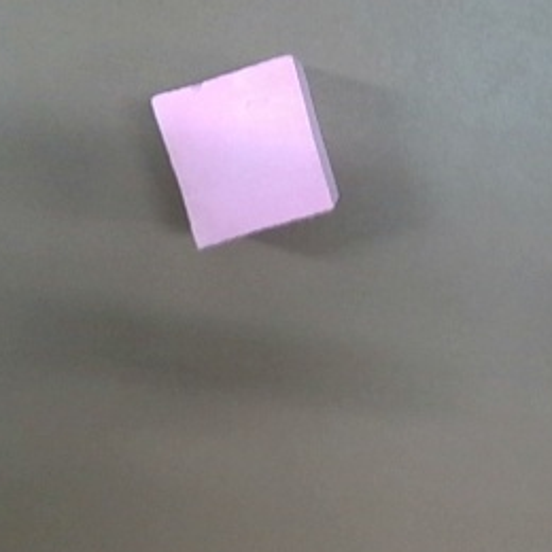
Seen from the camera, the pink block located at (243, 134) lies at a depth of 0.331 m.
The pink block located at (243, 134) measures 0.060 m across.
